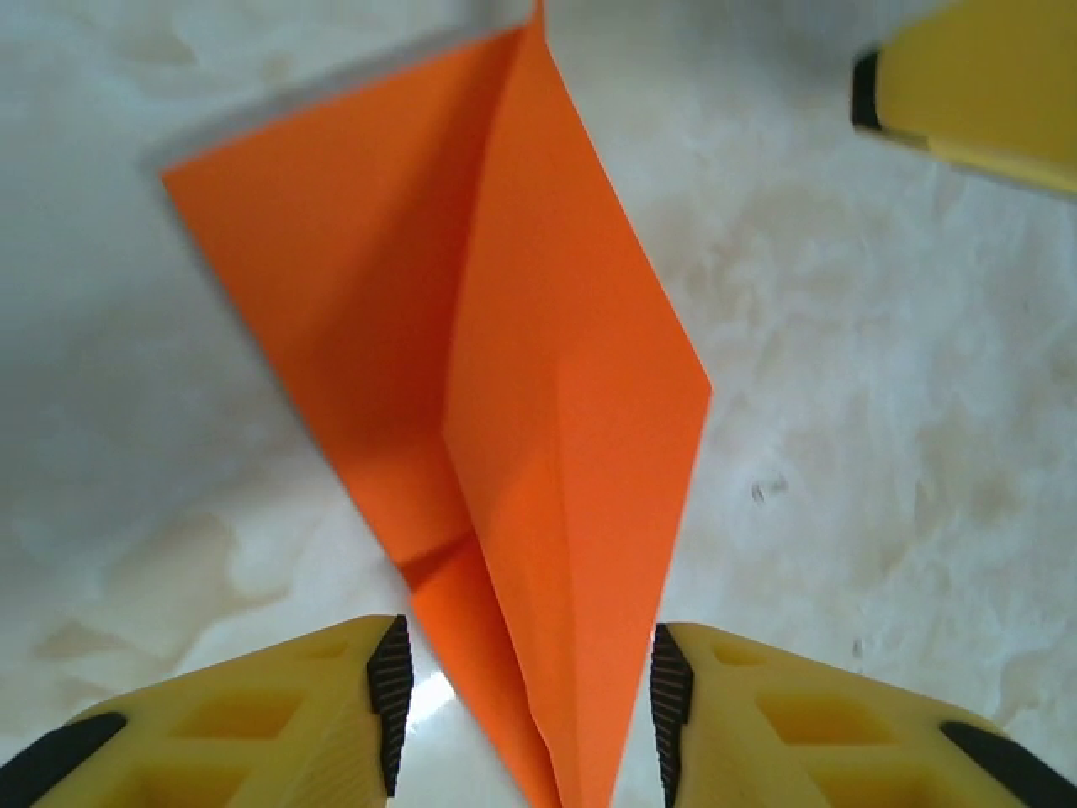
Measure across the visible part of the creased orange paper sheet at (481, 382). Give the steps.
Physical size ≈ 17.0 cm
Edges: (352, 94), (630, 714)
Size in pixels = sqrt((630 - 352)^2 + (714 - 94)^2) = 679 px
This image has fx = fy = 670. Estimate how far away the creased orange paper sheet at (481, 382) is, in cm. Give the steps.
Distance = focal length * physical size / size in pixels = 670 * 17.0 / 679 = 16.8 cm
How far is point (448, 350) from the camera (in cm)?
15.7
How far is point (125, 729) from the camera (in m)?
0.061
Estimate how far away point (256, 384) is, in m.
0.139
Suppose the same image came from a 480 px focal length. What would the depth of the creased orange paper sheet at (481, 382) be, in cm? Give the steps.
Distance = focal length * physical size / size in pixels = 480 * 17.0 / 679 = 12.0 cm
